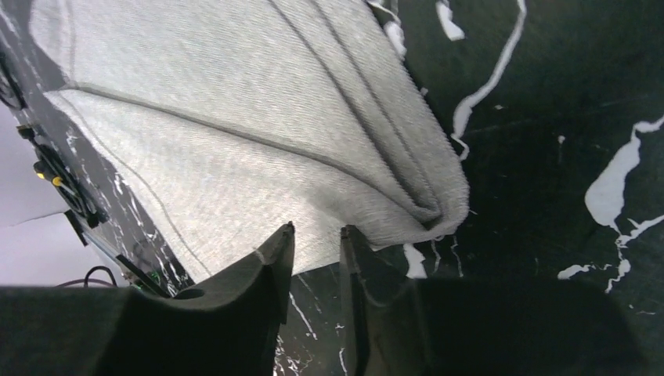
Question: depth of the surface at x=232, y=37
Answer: It's 150 millimetres away.

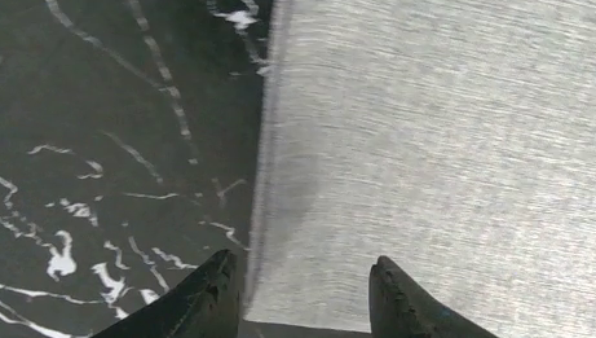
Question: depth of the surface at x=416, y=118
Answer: It's 171 millimetres away.

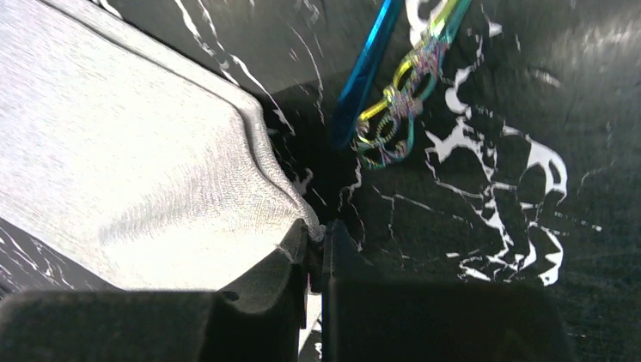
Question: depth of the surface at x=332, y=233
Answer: It's 122 millimetres away.

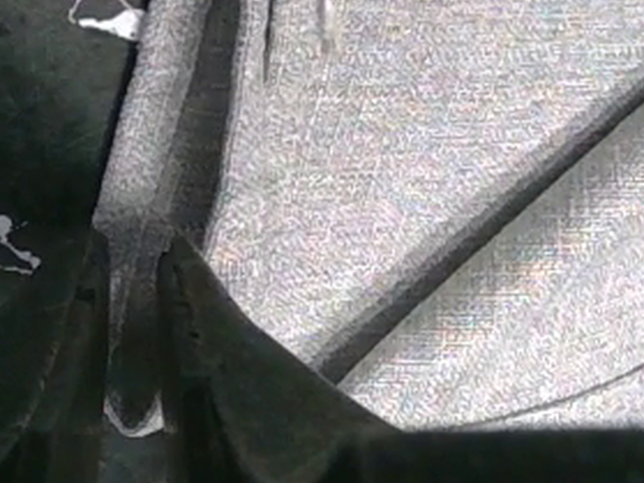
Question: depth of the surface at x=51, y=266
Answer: It's 122 millimetres away.

